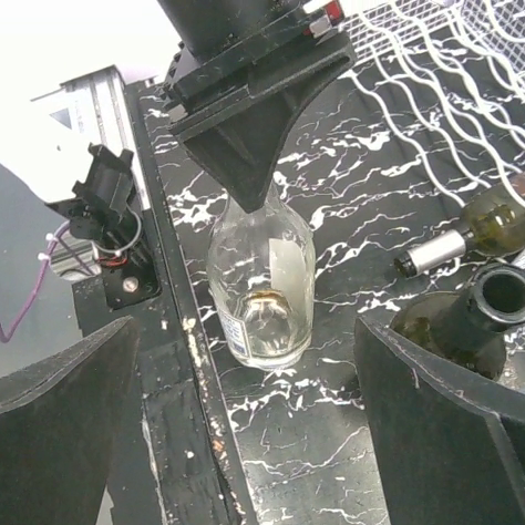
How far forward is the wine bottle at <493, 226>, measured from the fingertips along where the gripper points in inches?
9.5 inches
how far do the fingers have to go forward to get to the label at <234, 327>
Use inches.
4.9 inches
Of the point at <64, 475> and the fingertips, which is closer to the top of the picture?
the fingertips
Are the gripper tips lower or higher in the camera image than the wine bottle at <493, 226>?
lower
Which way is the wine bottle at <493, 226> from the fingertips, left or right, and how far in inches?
10.0 inches to the right
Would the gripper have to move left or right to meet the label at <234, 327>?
left
